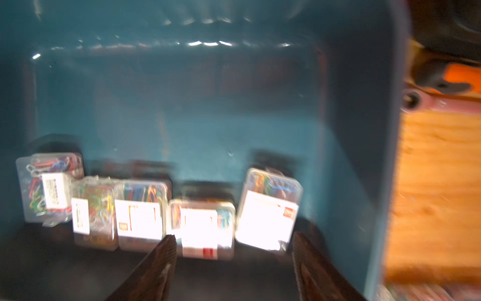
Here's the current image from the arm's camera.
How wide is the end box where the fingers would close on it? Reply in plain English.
The physical width of the end box comes out to 2.2 inches.
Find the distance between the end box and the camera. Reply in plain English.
The depth of the end box is 6.5 inches.
